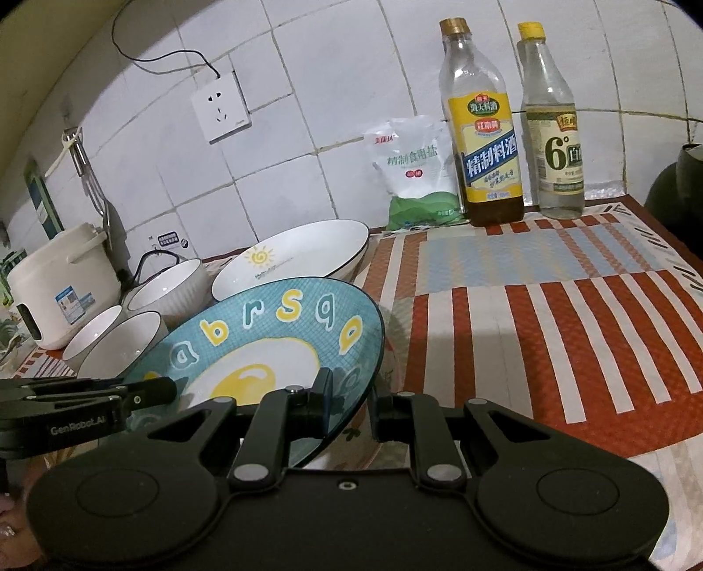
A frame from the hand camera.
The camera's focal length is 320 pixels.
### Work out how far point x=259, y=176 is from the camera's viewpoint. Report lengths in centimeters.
Roughly 47.1 centimeters from the viewpoint.

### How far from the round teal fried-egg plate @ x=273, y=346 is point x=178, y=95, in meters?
The distance is about 0.472 meters.

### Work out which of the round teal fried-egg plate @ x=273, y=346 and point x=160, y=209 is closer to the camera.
The nearer one is the round teal fried-egg plate @ x=273, y=346.

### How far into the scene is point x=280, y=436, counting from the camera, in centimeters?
I'd estimate 7.1 centimeters.

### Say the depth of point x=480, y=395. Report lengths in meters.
I'd estimate 0.180 meters.

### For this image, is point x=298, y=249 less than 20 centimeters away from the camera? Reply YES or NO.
NO

